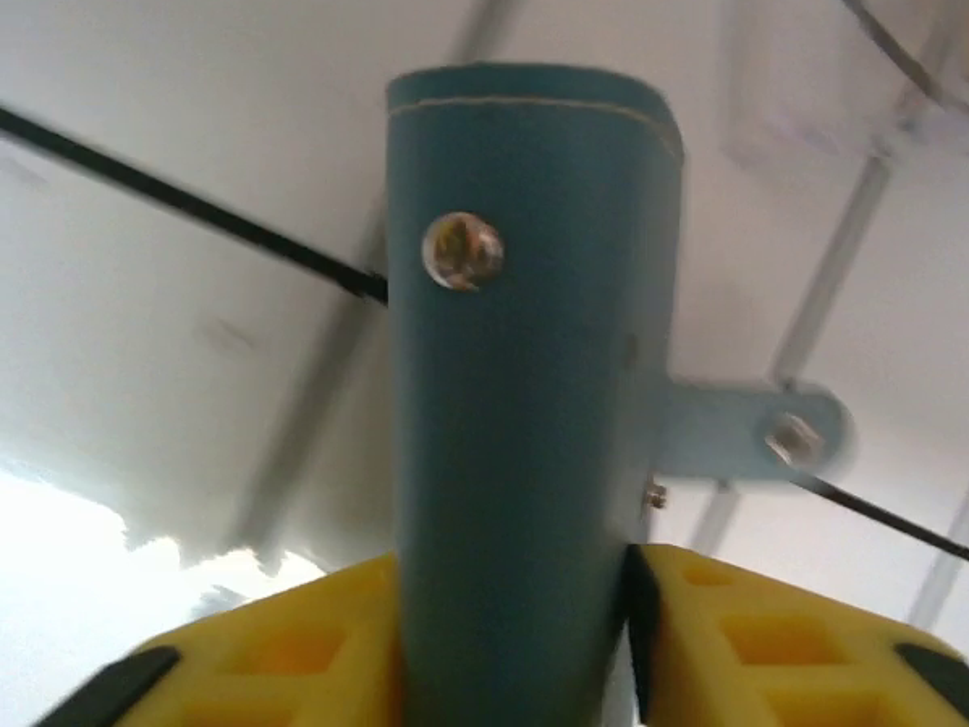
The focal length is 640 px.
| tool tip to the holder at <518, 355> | 5 centimeters. |
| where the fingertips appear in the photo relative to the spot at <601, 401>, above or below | Below. |
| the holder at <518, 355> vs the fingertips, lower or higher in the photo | Higher. |
